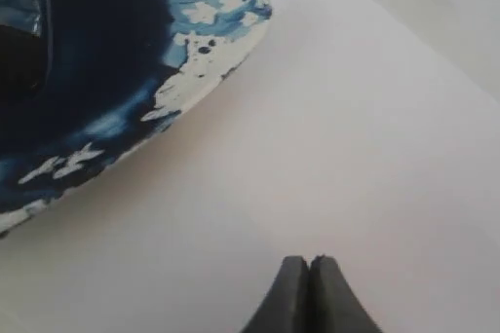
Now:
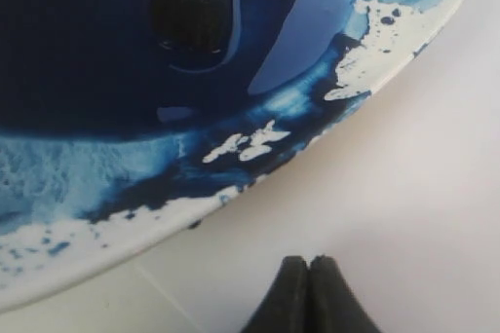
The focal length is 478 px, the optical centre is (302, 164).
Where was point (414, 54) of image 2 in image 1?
[222, 76]
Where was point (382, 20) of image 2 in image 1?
[199, 50]
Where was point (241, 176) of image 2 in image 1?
[50, 191]
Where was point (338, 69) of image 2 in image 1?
[157, 94]
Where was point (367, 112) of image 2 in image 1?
[194, 129]
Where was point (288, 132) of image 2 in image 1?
[101, 151]
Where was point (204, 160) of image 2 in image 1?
[19, 181]
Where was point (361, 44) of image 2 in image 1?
[179, 71]
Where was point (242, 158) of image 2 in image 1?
[55, 176]
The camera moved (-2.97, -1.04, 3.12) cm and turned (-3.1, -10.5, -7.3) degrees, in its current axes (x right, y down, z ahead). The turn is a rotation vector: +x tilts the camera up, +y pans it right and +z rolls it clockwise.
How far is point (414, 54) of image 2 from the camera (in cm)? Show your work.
In image 1: (222, 76)
Lens distortion: small
Without the rotation = (222, 76) rotated by (3.1, 10.5, 7.3) degrees = (323, 46)
Shift in x = 323 - 414 = -91 px
Pixels from centre = 323 - 302 = 21 px
Depth = (focal length · move right - pixels from centre · move ahead) / shift = (478 · (-2.97) - 21 · 3.12) / (-91) = (-1419.66 - 65.52) / (-91) = -1485.18 / (-91) = 16.3 cm
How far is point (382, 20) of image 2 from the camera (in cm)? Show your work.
In image 1: (199, 50)
Lens distortion: small
Without the rotation = (199, 50) rotated by (3.1, 10.5, 7.3) degrees = (304, 18)
Shift in x = 304 - 382 = -78 px
Pixels from centre = 304 - 302 = 2 px
Depth = (focal length · move right - pixels from centre · move ahead) / shift = (478 · (-2.97) - 2 · 3.12) / (-78) = (-1419.66 - 6.24) / (-78) = -1425.9 / (-78) = 18.3 cm
